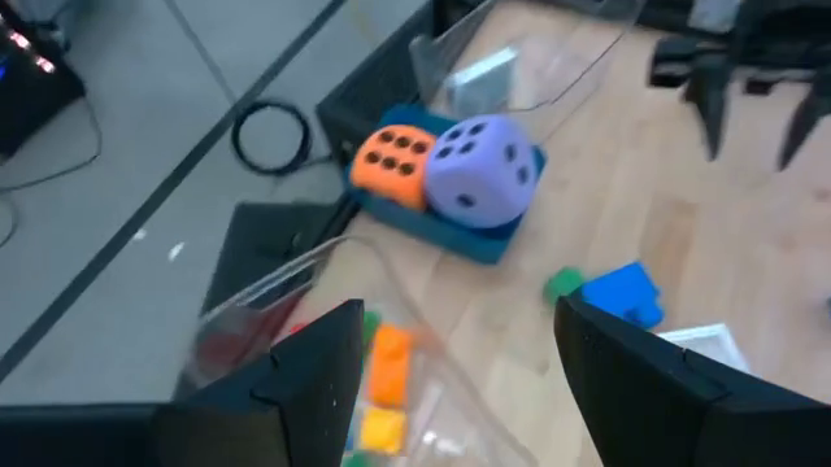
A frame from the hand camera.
[request] Looking at the purple die, how wide is it (inches)?
[reply] I'd estimate 4.0 inches.
